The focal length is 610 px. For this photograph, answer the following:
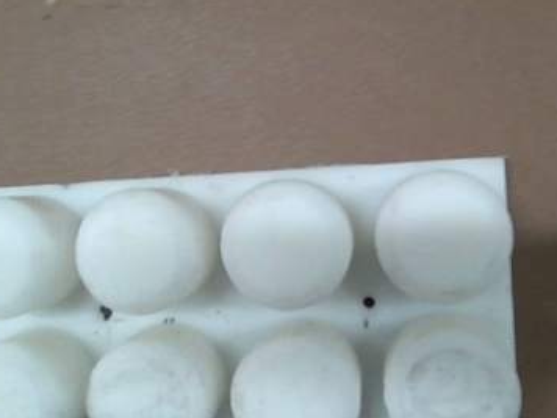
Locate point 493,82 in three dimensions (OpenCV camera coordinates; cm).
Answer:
(5.1, -3.0, 13.9)

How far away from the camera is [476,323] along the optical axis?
0.13 m

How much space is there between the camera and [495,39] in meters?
0.14

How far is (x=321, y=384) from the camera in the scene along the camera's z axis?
122mm

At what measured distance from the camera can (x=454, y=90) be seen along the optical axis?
0.14 meters

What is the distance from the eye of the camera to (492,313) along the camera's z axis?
0.422ft

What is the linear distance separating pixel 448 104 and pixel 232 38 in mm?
55

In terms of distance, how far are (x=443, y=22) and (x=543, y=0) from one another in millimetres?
24

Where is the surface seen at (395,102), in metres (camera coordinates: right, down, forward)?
(0.028, -0.025, 0.143)

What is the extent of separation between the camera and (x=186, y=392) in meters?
0.13

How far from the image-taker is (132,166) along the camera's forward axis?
0.15m

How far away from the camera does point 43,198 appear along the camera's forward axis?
145 mm

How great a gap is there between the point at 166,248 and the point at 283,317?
3.0 cm

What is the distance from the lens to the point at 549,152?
0.14 metres

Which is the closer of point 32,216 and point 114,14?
point 32,216

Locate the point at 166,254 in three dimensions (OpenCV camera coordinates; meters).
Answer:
(-0.023, 0.009, 0.127)

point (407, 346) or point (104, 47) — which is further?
point (104, 47)

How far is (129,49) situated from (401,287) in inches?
3.52

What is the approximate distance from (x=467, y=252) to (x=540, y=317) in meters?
0.04

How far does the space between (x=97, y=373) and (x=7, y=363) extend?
0.02 m
